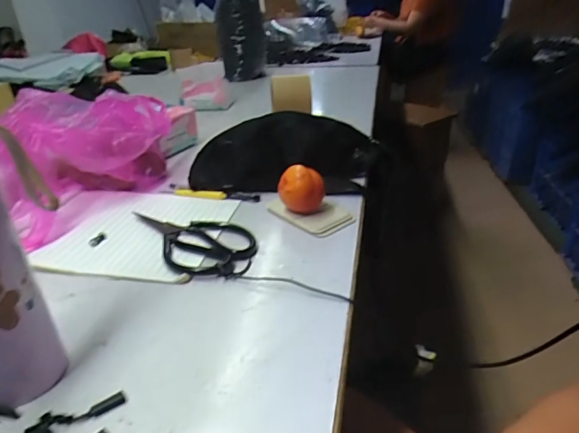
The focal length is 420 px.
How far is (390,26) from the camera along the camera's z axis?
261.0 cm

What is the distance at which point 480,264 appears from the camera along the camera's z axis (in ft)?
6.664

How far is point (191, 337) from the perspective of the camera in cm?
36.3

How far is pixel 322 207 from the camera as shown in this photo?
54.0cm

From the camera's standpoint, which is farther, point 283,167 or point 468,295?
point 468,295

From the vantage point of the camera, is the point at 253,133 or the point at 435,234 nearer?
the point at 253,133

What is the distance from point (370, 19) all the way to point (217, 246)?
2.625m

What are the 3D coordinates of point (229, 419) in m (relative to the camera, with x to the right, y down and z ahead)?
(-0.042, 0.141, 0.292)

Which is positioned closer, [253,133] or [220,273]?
[220,273]

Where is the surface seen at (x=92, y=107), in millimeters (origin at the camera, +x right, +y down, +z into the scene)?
(-270, -149, 574)

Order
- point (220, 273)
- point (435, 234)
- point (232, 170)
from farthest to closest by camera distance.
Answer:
point (435, 234), point (232, 170), point (220, 273)

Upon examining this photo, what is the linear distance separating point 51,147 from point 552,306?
7.190ft

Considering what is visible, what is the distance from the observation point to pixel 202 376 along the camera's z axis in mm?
325

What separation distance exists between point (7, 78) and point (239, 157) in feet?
3.011

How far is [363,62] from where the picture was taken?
161.4cm

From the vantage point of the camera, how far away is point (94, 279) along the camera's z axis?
43.5 cm

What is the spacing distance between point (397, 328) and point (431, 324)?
0.564ft

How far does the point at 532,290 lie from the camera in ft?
6.603

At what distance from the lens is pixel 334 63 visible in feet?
5.285

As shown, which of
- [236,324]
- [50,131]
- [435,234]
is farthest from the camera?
[435,234]

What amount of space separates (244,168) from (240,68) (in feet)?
2.773

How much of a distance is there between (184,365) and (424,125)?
1.539m

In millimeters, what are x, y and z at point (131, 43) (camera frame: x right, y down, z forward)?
(-643, -704, 1704)
